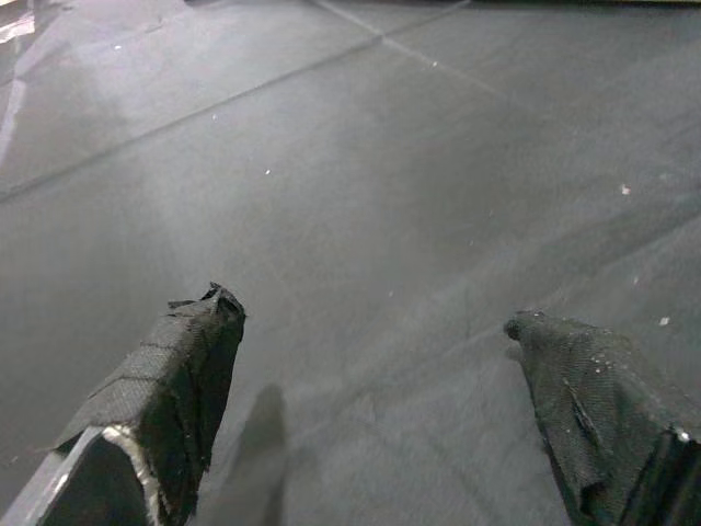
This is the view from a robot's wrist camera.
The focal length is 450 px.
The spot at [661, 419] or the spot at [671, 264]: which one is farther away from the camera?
the spot at [671, 264]

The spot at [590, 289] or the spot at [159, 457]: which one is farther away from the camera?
the spot at [590, 289]

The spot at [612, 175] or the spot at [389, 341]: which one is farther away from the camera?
the spot at [612, 175]

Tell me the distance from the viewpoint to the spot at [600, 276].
0.13 m

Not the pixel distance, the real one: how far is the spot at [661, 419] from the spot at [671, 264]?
0.09 m

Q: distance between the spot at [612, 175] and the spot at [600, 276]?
0.05 m

